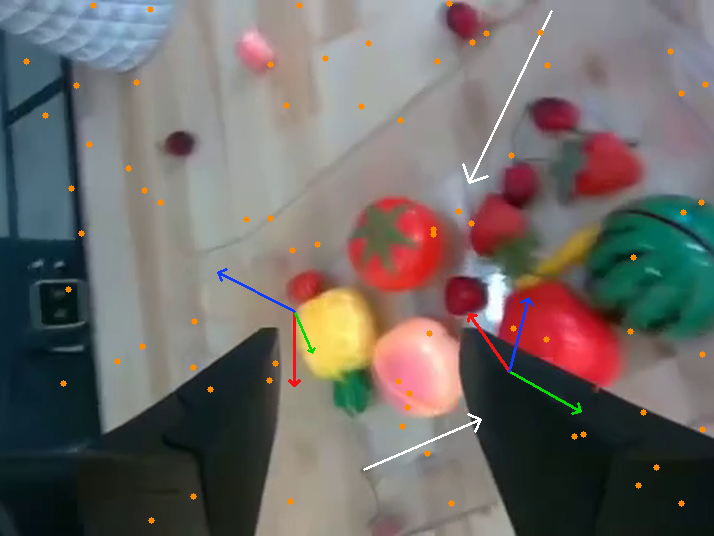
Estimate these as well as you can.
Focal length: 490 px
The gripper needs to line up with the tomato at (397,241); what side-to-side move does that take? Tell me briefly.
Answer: Probably 21 millimeters right.
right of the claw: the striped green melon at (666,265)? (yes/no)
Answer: yes
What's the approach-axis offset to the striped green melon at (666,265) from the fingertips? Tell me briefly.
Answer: 83 millimeters or so.
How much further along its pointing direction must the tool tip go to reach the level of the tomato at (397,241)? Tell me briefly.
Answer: The tomato at (397,241): 149 millimeters.
